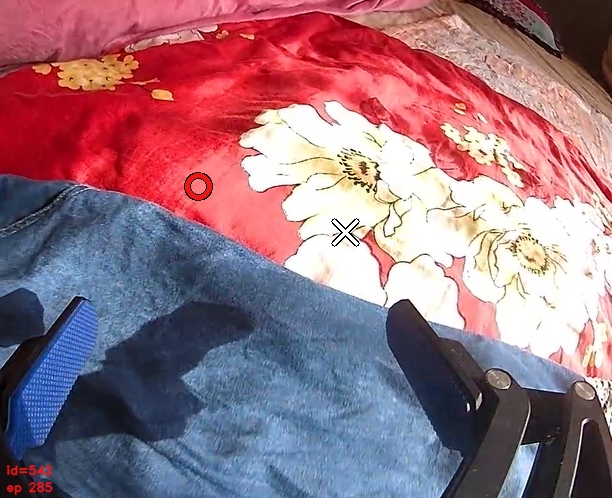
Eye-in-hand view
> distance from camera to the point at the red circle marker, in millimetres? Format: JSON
{"estimate_mm": 187}
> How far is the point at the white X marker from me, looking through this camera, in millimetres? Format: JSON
{"estimate_mm": 205}
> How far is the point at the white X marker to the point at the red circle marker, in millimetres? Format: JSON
{"estimate_mm": 87}
